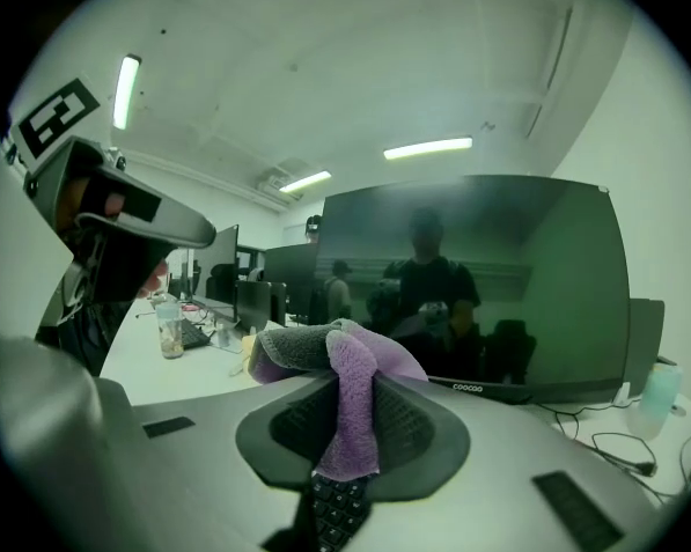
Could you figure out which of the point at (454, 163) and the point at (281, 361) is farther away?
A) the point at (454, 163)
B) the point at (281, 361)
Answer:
A) the point at (454, 163)
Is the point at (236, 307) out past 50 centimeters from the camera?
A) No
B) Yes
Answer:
B) Yes
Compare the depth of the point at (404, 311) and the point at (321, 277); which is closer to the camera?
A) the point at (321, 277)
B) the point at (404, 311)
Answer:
B) the point at (404, 311)
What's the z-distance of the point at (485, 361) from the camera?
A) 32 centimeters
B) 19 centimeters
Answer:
B) 19 centimeters
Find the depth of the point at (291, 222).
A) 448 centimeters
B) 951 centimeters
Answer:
A) 448 centimeters
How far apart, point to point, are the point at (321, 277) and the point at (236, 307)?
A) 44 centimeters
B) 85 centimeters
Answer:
A) 44 centimeters
